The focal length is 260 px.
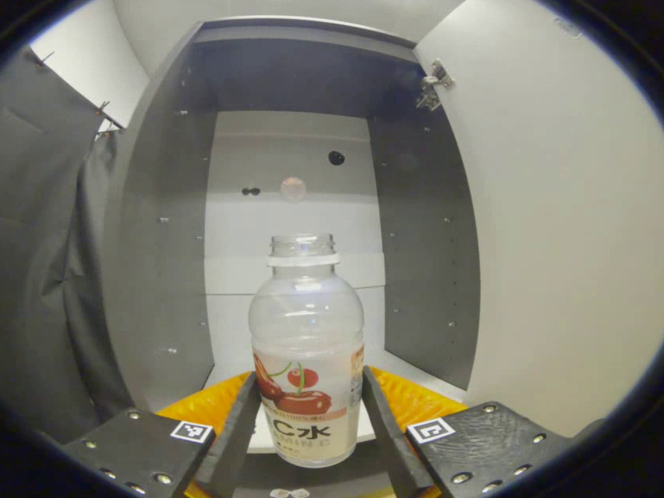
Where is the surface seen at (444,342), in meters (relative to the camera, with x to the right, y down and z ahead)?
(0.170, 0.158, 0.326)

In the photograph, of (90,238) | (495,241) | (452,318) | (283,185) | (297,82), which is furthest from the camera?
(90,238)

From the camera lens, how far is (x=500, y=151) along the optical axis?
0.213m

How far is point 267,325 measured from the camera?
0.362 ft

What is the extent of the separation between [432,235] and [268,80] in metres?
0.434

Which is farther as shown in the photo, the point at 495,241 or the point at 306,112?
the point at 306,112

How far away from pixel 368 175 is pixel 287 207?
209mm

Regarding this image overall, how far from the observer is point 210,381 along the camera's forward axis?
0.345m

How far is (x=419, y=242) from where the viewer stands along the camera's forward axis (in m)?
0.405

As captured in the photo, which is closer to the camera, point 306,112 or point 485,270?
point 485,270

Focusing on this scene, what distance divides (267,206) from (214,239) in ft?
0.431

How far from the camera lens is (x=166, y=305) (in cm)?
23.0

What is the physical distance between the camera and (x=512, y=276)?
0.701ft

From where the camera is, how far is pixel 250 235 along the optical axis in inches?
18.72

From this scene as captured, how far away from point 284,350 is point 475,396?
0.288m

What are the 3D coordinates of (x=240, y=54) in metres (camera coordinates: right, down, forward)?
(-0.135, -0.355, 0.267)

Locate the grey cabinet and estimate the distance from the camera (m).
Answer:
(157, 252), 0.218 m

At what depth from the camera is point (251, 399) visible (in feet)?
0.352
